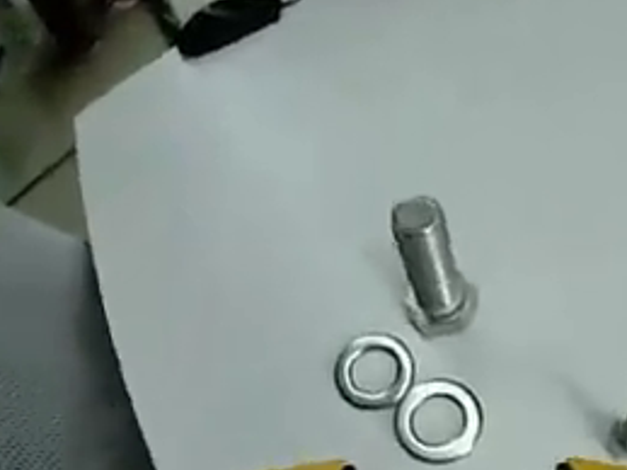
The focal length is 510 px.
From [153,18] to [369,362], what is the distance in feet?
10.66

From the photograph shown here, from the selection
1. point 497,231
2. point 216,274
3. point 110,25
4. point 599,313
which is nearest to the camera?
point 599,313

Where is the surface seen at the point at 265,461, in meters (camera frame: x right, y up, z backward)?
(-0.025, -0.098, -0.209)

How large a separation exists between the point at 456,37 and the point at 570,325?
0.25 meters

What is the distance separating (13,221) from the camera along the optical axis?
31.7 centimetres

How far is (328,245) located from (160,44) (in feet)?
8.70

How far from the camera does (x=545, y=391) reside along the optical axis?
18.4cm

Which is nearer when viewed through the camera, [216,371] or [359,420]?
[359,420]

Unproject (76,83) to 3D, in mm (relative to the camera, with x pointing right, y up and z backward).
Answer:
(-1458, 872, -2732)

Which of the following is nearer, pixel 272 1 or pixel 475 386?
pixel 475 386

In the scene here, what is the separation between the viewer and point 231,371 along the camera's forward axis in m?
0.24

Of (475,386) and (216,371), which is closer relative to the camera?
(475,386)

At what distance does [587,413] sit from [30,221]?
1.185ft

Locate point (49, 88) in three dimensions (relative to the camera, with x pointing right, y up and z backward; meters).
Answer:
(-1.743, 0.906, -2.882)

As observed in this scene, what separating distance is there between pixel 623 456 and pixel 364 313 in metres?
0.13

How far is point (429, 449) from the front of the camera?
18.7cm

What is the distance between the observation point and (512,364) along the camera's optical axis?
0.20 m

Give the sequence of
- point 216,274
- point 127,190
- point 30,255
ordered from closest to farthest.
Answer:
point 216,274
point 30,255
point 127,190

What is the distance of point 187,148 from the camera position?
38.1cm

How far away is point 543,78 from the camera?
30.2cm

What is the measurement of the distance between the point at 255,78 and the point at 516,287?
28.7 cm

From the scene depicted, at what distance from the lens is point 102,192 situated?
0.39m

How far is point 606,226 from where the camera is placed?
22.0 centimetres
